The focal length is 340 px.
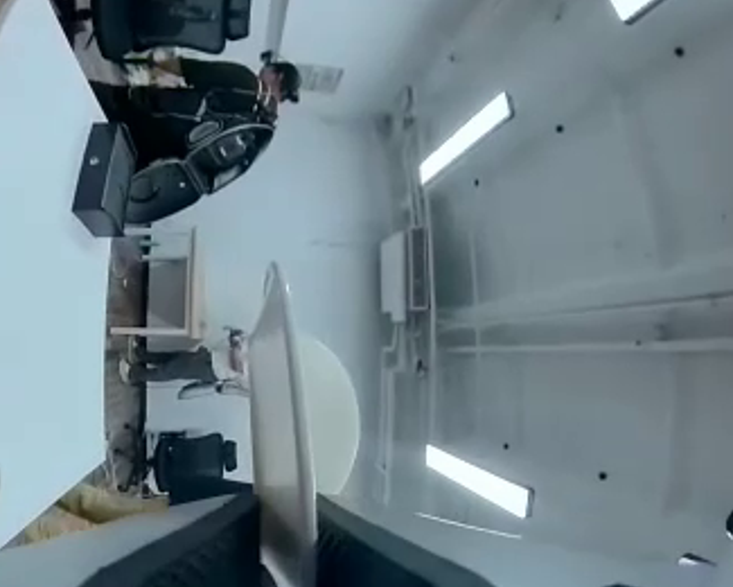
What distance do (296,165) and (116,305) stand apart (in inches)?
102.79

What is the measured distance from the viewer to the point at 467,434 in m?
3.47

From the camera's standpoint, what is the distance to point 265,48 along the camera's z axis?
301.2cm

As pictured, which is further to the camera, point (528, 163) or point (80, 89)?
point (528, 163)

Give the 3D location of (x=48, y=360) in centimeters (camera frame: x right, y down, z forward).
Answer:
(-56.1, 11.1, 43.5)

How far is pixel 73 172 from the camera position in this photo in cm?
52.1

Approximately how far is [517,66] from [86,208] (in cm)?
322.6

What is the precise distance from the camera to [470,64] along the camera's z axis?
9.568 ft

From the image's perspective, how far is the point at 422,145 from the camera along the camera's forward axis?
141.80 inches

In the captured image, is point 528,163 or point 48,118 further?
point 528,163

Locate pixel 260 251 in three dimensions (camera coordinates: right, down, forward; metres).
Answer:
(-1.158, -0.482, 3.674)

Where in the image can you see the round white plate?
(287, 400)

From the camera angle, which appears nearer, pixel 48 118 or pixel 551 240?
pixel 48 118

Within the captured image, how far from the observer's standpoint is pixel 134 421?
107.67 inches

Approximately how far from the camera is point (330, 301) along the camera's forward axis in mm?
3873

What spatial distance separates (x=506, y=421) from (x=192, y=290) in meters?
3.02

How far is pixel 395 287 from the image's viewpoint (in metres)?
3.71

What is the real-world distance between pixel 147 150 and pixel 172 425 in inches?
115.22
